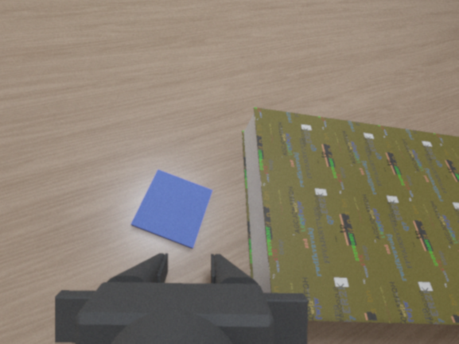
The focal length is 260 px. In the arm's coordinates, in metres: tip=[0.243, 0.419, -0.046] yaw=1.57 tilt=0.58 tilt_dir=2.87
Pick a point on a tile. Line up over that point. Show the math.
Tile: at (173, 209)
Where the gripper would land: (186, 266)
Offset right in the image ~ -0.012 m
Offset up in the image ~ 0.039 m
Image right, in the arm's axes = (cos(yaw), sin(yaw)) = (cos(1.57), sin(1.57)) = (0.001, 1.000)
Image up, in the arm's axes = (-sin(yaw), cos(yaw)) = (-1.000, 0.001)
Move = offset right * image right + offset up * image up = -0.012 * (0.001, 1.000) + 0.039 * (-1.000, 0.001) = (-0.039, -0.012) m
New position = tip + move = (0.243, 0.419) + (-0.039, -0.012) = (0.204, 0.407) m
Distance to move = sqrt((-0.039)**2 + (-0.012)**2) = 0.041 m
Already lined up (within 0.02 m)? 0.041 >= 0.02, so no
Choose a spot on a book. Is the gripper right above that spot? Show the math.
Book: at (353, 217)
Where the gripper would land: (186, 266)
Offset right in the image ~ 0.114 m
Offset up in the image ~ 0.031 m
Image right, in the arm's axes = (cos(yaw), sin(yaw)) = (cos(1.57), sin(1.57)) = (0.001, 1.000)
Image up, in the arm's axes = (-sin(yaw), cos(yaw)) = (-1.000, 0.001)
Move = offset right * image right + offset up * image up = 0.114 * (0.001, 1.000) + 0.031 * (-1.000, 0.001) = (-0.031, 0.114) m
New position = tip + move = (0.243, 0.419) + (-0.031, 0.114) = (0.212, 0.533) m
Distance to move = sqrt((-0.031)**2 + 0.114**2) = 0.118 m
Lined up (within 0.02 m)? 0.118 >= 0.02, so no
